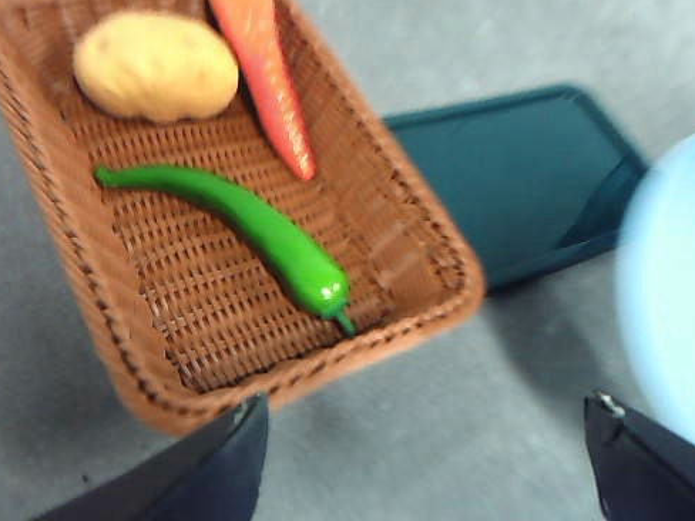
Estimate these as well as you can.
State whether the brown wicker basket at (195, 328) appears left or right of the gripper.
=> Left, as far as I can tell.
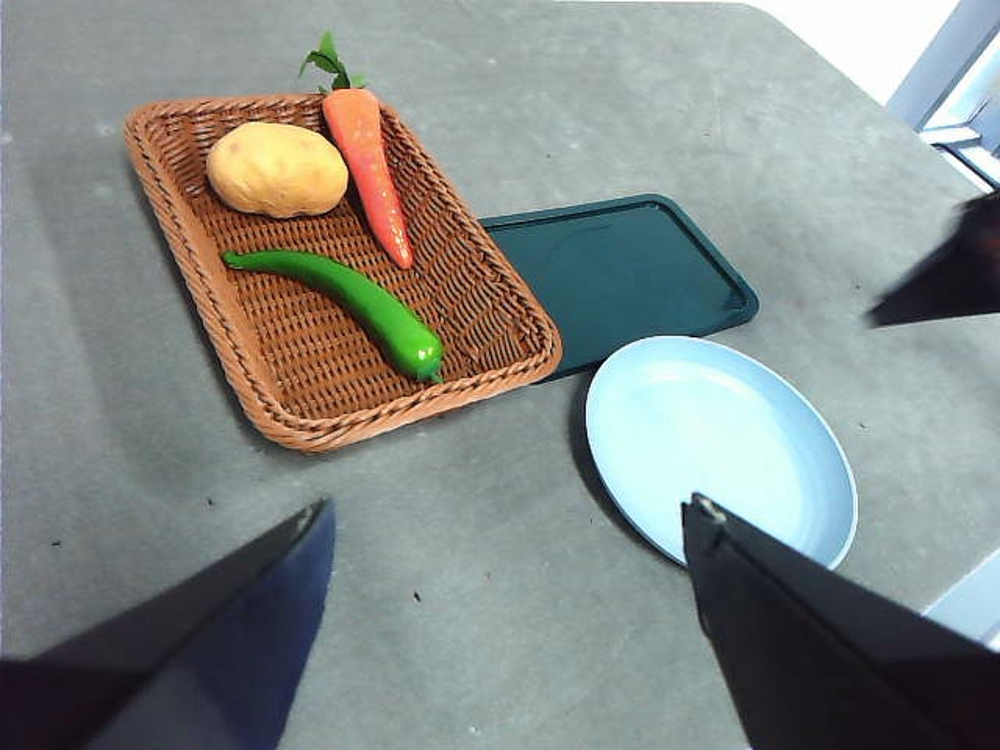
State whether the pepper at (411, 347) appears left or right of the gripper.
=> Left, as far as I can tell.
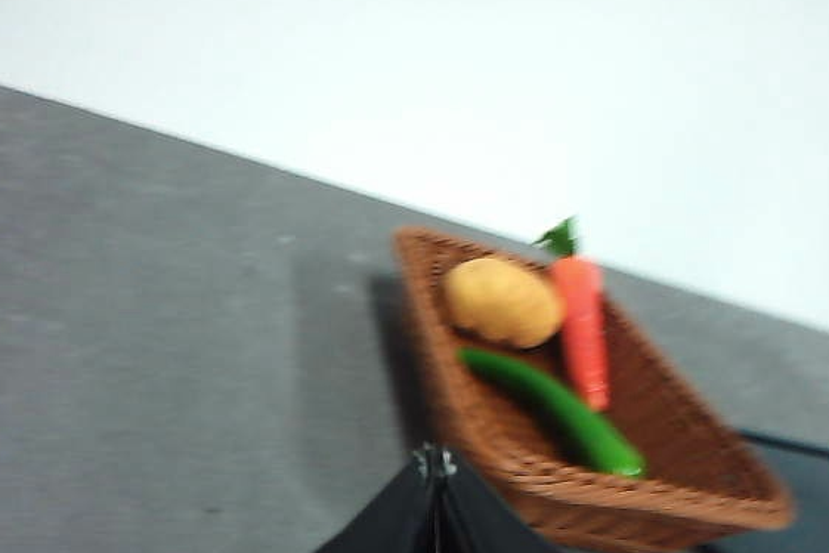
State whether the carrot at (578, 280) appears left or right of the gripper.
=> Right, as far as I can tell.
